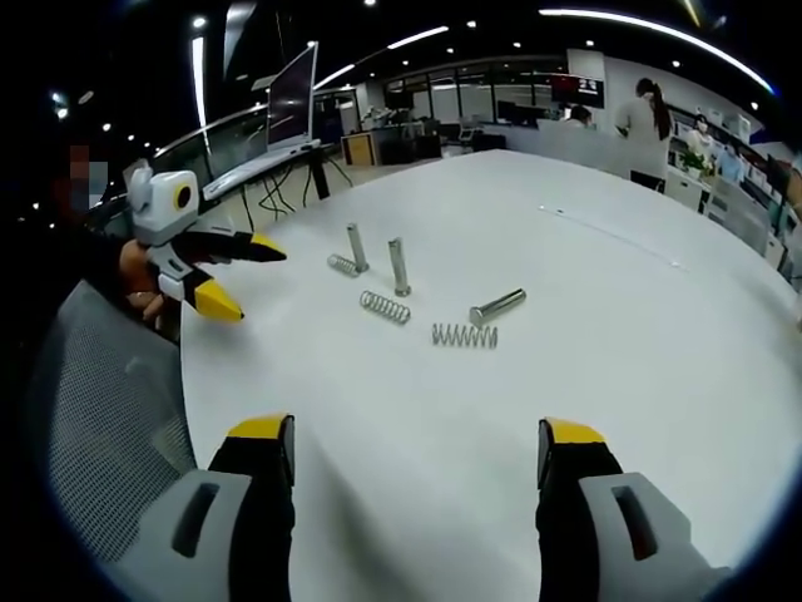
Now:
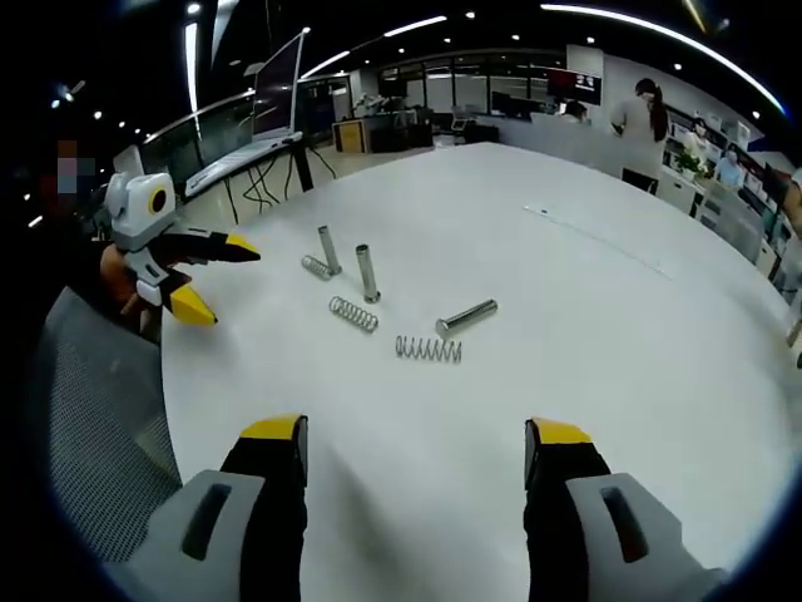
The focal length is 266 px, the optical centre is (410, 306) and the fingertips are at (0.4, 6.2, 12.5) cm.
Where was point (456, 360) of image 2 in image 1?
[492, 346]
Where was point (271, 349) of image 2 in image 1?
[299, 343]
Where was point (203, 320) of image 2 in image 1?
[229, 315]
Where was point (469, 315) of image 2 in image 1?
[501, 303]
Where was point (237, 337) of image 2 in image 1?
[261, 336]
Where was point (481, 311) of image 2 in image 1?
[512, 299]
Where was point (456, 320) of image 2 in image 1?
[489, 307]
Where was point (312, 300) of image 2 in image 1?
[340, 296]
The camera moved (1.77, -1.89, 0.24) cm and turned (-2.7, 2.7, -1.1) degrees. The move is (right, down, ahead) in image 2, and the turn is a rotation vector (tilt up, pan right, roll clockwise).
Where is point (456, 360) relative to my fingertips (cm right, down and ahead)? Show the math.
Same point in image 1: (492, 346)
Lens distortion: small
Without the rotation = (492, 346) rotated by (2.7, -2.7, 1.1) degrees = (477, 334)
Disparity in y = 334 - 360 = -26 px
Pixels from centre = 334 - 306 = 28 px
Depth = (focal length * move down - pixels from centre * move ahead) / disparity = (266 * (-1.89) - 28 * 0.24) / (-26) = (-502.74 - 6.72) / (-26) = -509.46 / (-26) = 19.6 cm
Right of the camera: about 3.5 cm
Down from the camera: about 4.1 cm
From the fingertips = (right, down, depth) - fingertips = (3.5, 4.1, 19.6) - (0.4, 6.2, 12.5) = (3.1, -2.1, 7.1) cm
Would the fingertips close on that exact spot? no
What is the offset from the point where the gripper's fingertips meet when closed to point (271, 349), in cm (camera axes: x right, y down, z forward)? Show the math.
Same point in image 1: (299, 343)
Lens distortion: too large to triangulate
Depth by eye: about 22.2 cm
Right of the camera: about -13.0 cm
Down from the camera: about 4.0 cm
From the fingertips = (right, down, depth) - fingertips = (-13.0, 4.0, 22.2) - (0.4, 6.2, 12.5) = (-13.4, -2.2, 9.7) cm
Would the fingertips close on that exact spot? no
